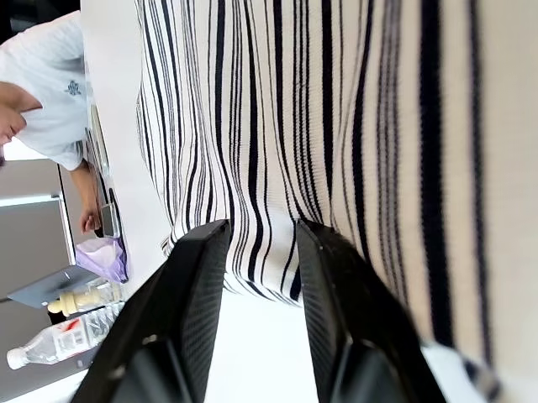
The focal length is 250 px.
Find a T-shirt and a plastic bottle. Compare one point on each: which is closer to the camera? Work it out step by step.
T-shirt: at (42, 60), depth: about 74.3 cm
Plastic bottle: at (71, 337), depth: about 50.7 cm
Comparison: 50.7 < 74.3
Answer: plastic bottle
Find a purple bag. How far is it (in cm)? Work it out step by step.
Position in the image: (102, 255)
Edge pixels: (102, 238), (102, 276)
Span in pixels = 276 - 238 = 38 px
Physical span: about 9.4 cm
Depth = focal length * physical span / span in pixels = 250 * 9.4 / 38 = 61.8 cm
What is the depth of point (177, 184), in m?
0.209
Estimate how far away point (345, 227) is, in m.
0.080
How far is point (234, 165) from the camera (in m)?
0.130
